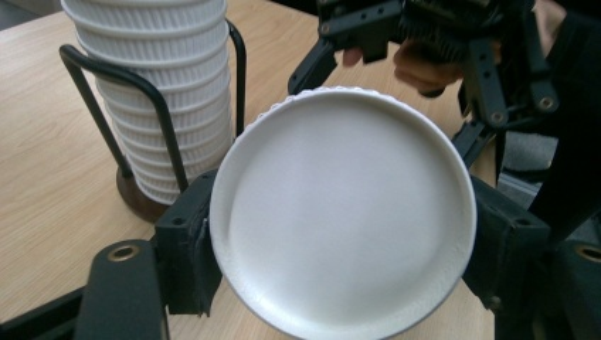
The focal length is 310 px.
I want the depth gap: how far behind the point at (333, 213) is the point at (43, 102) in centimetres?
22.9
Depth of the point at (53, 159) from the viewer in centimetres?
26.2
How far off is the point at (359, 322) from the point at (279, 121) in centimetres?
5.4
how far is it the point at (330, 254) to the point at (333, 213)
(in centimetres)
1.0
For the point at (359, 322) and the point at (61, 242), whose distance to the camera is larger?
point at (61, 242)
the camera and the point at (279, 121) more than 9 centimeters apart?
no
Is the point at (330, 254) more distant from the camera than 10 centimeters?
no
